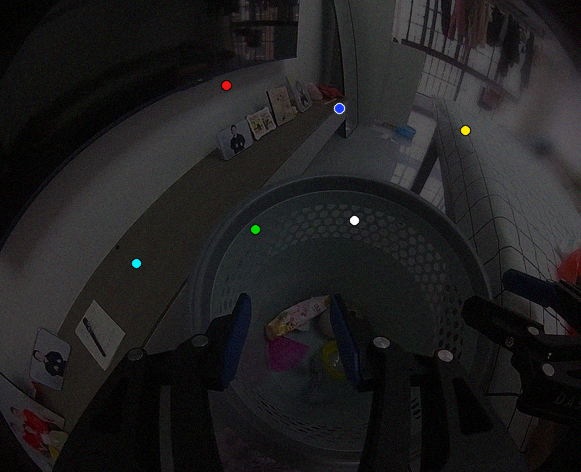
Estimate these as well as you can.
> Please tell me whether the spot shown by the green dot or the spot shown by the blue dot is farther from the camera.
the spot shown by the blue dot
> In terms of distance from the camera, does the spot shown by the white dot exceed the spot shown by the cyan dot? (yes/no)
no
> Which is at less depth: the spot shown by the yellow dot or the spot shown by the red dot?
the spot shown by the yellow dot
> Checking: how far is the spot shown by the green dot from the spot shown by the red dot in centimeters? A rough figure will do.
83 cm
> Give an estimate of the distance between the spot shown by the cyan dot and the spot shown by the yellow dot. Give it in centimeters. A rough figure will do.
91 cm
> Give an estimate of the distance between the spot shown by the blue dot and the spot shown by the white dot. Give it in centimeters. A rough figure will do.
139 cm
